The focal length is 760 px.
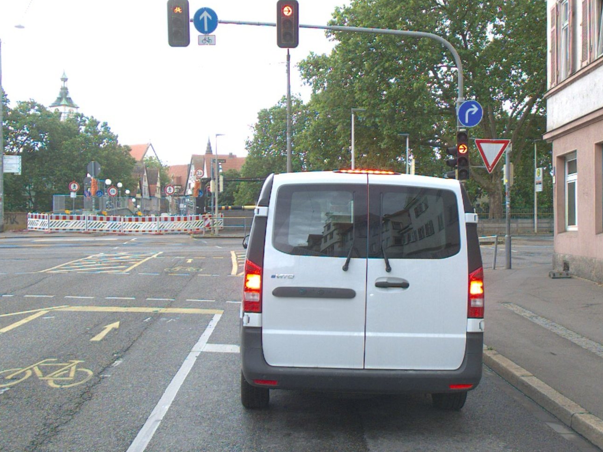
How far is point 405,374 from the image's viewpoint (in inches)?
213

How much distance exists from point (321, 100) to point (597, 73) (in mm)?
32268

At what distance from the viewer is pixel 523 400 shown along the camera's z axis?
21.2 feet

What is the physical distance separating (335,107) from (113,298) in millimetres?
34161

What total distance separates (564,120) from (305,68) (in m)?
28.6

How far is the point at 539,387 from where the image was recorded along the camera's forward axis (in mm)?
6739

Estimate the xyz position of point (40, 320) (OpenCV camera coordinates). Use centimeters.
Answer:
(-366, 126, 1074)

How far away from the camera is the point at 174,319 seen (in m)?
11.0

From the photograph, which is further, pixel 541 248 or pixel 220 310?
pixel 541 248

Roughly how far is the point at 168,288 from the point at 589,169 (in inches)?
372

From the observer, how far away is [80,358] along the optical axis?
819cm

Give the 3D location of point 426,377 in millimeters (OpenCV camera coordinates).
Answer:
(886, 1024, 5334)

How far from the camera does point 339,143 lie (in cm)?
4472

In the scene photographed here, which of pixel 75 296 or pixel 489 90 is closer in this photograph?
pixel 75 296

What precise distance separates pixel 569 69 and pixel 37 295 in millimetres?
12463

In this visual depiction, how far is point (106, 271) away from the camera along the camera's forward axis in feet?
60.8

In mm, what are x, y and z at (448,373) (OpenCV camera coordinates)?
(1052, 1003, 5375)

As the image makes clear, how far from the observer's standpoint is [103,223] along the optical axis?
46.1 meters

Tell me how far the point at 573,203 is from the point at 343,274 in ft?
48.9

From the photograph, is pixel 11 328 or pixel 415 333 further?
pixel 11 328

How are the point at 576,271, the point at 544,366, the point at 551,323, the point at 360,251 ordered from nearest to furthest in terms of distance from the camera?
the point at 360,251
the point at 544,366
the point at 551,323
the point at 576,271

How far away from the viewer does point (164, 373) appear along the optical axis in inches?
295

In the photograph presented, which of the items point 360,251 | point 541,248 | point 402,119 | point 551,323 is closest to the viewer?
point 360,251
